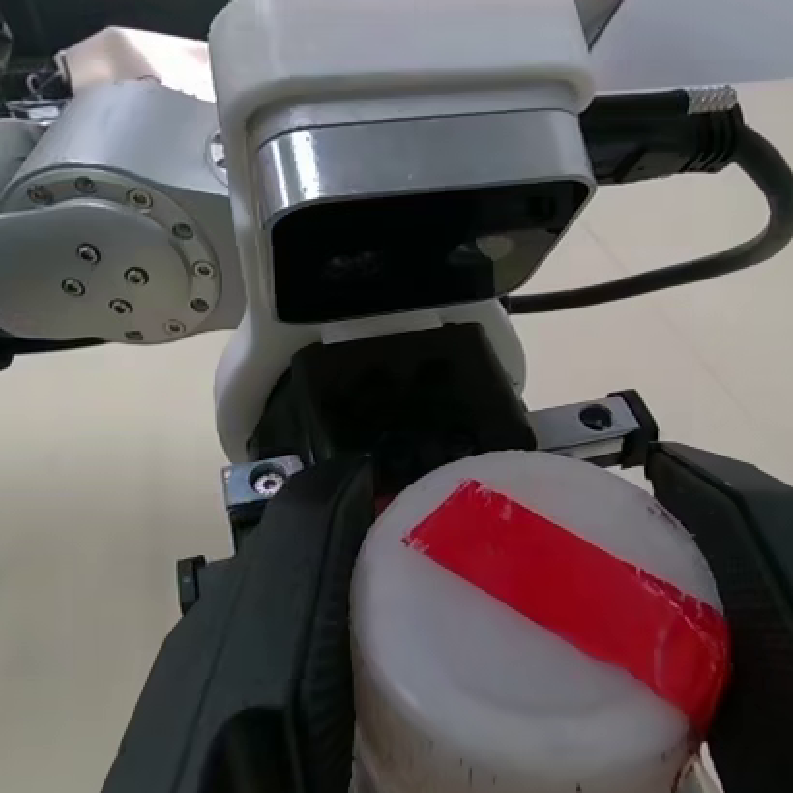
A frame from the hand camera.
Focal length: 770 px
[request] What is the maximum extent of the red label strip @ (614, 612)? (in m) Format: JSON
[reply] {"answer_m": 0.032}
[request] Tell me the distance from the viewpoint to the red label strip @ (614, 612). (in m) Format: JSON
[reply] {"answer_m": 0.073}
